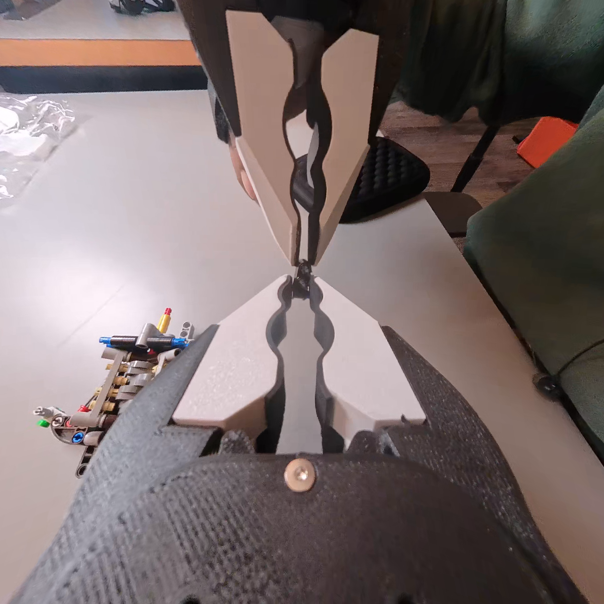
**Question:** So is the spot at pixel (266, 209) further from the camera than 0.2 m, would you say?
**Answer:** No

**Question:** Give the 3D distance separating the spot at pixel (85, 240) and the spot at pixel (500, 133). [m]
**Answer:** 2.843 m

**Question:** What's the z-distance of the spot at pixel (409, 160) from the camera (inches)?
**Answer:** 13.2 in

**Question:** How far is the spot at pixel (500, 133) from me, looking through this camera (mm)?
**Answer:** 2030 mm

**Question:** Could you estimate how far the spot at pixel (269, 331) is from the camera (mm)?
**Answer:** 94 mm

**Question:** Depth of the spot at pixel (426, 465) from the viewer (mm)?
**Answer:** 55 mm

